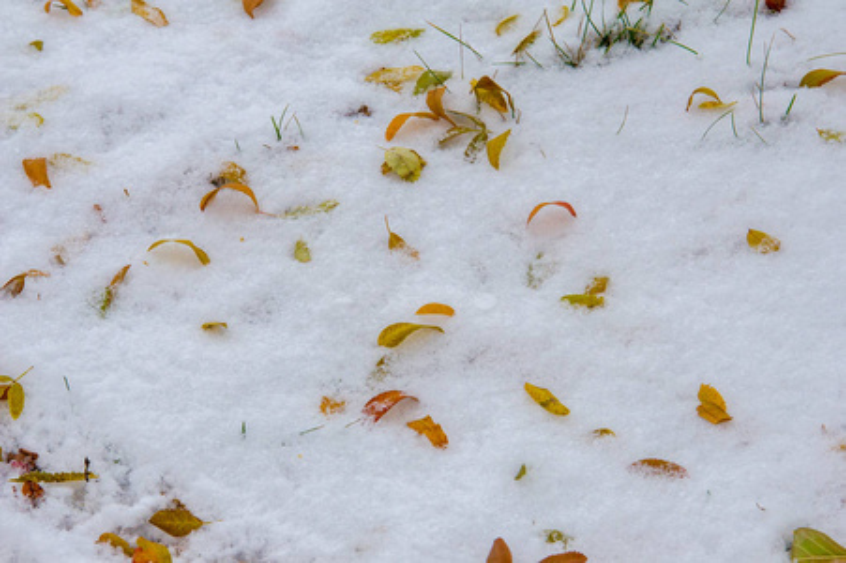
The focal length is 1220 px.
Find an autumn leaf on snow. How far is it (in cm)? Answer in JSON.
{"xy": [385, 404], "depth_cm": 97.0}
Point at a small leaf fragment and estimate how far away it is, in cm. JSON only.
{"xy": [402, 333], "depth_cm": 100.7}
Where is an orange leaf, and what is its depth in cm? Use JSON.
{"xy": [659, 468], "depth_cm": 92.2}
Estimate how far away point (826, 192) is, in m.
1.07
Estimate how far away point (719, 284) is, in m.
1.02
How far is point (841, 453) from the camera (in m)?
0.92
